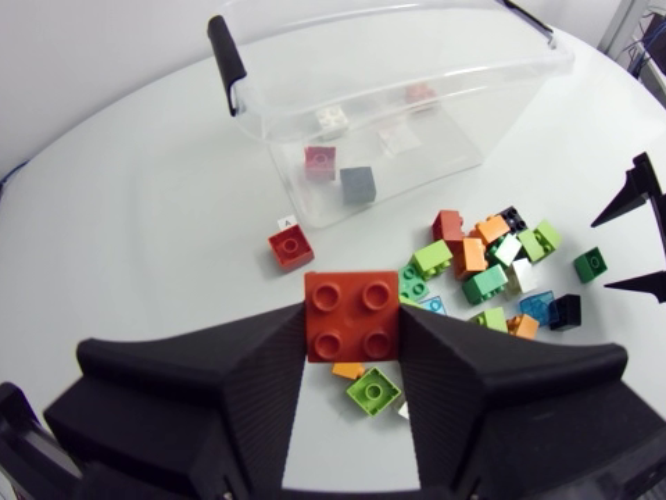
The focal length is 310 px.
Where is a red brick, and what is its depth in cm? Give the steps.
Pixel: (353, 315)
Edges: (350, 272), (353, 363)
Apparent size = sqrt((353 - 350)^2 + (363 - 272)^2) = 91 px
Real size: about 3.0 cm
Distance = focal length * real size / apparent size = 310 * 3.0 / 91 = 10.2 cm
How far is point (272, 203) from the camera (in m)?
0.322
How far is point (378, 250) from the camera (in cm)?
30.1
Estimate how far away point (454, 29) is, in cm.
31.3
